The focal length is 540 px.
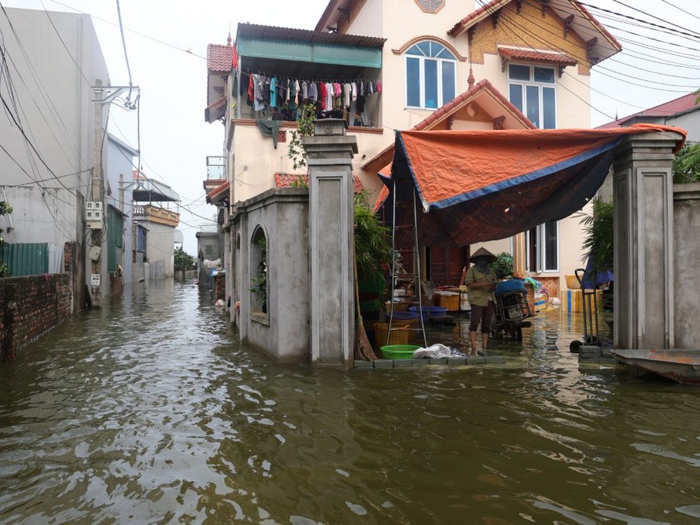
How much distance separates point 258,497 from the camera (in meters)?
3.80

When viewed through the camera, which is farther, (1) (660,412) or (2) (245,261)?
(2) (245,261)

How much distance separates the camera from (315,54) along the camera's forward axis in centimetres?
1625

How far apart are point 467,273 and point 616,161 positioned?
289cm

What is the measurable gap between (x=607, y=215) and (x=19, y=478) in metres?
8.64

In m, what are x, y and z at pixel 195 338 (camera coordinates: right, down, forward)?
(-3.34, 1.65, 11.60)

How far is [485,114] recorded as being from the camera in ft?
54.3

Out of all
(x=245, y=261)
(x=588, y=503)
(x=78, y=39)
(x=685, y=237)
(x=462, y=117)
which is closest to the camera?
(x=588, y=503)

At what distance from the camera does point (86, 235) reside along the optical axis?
62.8ft

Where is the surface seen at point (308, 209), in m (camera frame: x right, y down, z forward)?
(-0.65, -0.83, 8.37)

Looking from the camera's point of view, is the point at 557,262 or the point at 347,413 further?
the point at 557,262

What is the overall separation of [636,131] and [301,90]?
11.6 metres

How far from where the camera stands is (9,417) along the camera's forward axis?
578cm

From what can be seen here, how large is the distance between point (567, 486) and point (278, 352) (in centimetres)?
513

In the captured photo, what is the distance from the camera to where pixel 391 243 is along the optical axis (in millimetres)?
9681

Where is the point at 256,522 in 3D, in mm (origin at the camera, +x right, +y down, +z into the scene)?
(-599, 1672, 3460)

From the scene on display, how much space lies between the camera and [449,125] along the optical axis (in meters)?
16.1

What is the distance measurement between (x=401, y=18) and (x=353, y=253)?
12.0 m

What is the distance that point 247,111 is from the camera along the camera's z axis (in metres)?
17.4

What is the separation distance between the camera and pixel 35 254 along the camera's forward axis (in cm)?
1558

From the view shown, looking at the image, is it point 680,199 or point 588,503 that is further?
point 680,199

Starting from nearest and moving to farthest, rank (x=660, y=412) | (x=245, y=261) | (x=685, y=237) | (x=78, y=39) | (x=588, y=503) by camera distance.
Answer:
1. (x=588, y=503)
2. (x=660, y=412)
3. (x=685, y=237)
4. (x=245, y=261)
5. (x=78, y=39)

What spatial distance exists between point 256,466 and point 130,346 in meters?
7.17
